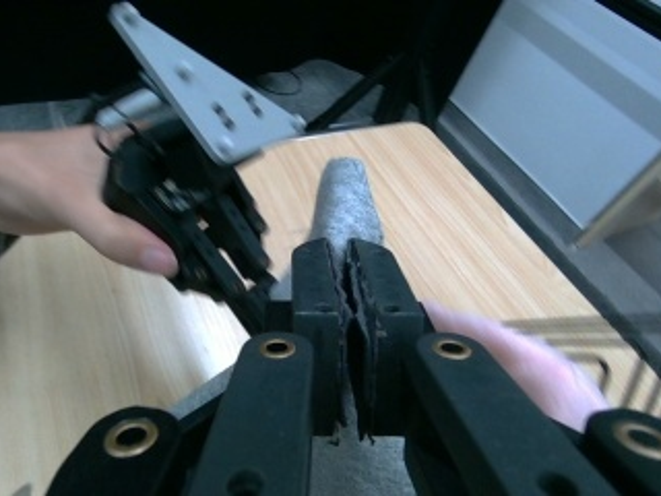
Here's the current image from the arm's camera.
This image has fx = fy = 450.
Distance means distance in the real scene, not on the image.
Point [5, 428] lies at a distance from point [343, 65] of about 6 feet.
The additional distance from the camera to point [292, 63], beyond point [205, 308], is 4 feet.
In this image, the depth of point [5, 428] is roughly 1 foot.
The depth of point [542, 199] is 5 feet.
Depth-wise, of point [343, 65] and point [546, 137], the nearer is point [546, 137].
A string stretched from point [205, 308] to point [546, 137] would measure 5 feet.
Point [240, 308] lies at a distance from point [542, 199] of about 5 feet.
